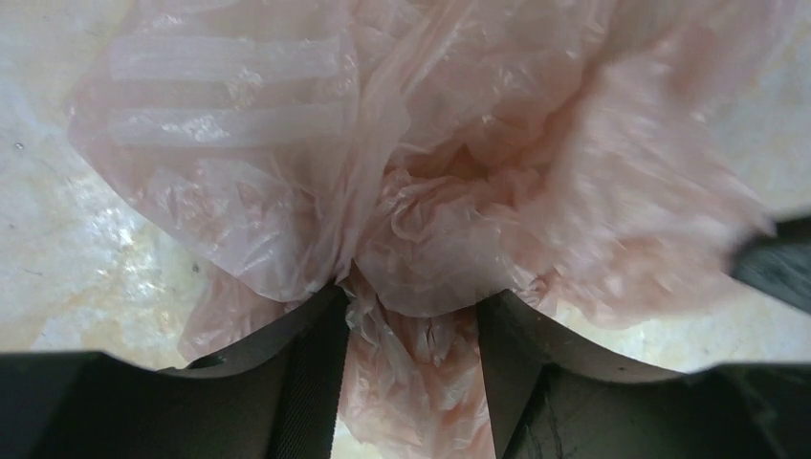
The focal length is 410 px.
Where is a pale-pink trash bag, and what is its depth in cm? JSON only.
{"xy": [457, 143], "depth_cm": 14.1}
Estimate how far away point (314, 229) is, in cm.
13.2
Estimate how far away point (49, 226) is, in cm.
12.2
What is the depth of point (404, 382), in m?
0.137
